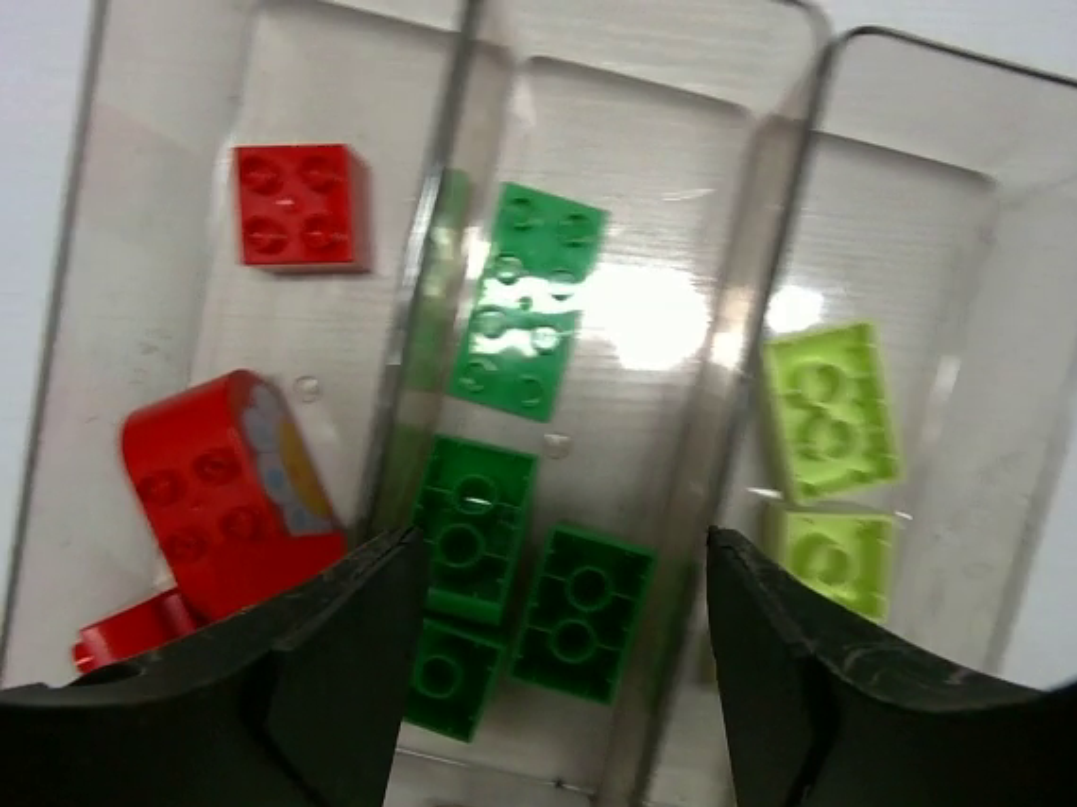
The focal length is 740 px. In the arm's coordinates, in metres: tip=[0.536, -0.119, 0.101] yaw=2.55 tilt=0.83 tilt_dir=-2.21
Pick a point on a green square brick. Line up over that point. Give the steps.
Green square brick: at (594, 577)
Going straight down, the gripper lands at: (561, 499)
Gap right in the picture ≈ 0.009 m
Gap up in the picture ≈ -0.020 m
Picture right, in the arm's axes = (cos(yaw), sin(yaw)) = (cos(2.55), sin(2.55)) = (-0.830, 0.558)
Picture up, in the arm's axes = (-sin(yaw), cos(yaw)) = (-0.558, -0.830)
Move = gap right * picture right + gap up * picture up = 0.009 * (-0.830, 0.558) + (-0.020) * (-0.558, -0.830) = (0.004, 0.022) m
New position = tip + move = (0.536, -0.119) + (0.004, 0.022) = (0.540, -0.097) m
Length of the move = sqrt(0.004^2 + 0.022^2) = 0.022 m
Lined up before moving (within 0.02 m)? 0.022 >= 0.02, so no
